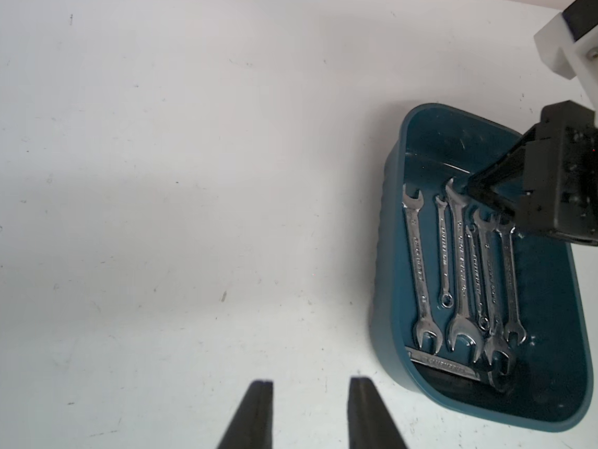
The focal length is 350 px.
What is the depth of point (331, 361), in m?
0.277
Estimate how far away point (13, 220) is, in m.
0.260
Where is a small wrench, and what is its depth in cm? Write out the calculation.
Position in the image: (425, 326)
Edge pixels: (408, 194), (427, 334)
Apparent size = sqrt((427 - 408)**2 + (334 - 194)**2) = 141 px
Actual size ~ 12.5 cm
Distance = focal length * actual size / apparent size = 350 * 12.5 / 141 = 31.0 cm
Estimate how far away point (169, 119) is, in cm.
32.9
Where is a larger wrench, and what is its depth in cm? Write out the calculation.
Position in the image: (463, 328)
Edge pixels: (449, 179), (465, 339)
Apparent size = sqrt((465 - 449)**2 + (339 - 179)**2) = 161 px
Actual size ~ 14.9 cm
Distance = focal length * actual size / apparent size = 350 * 14.9 / 161 = 32.4 cm
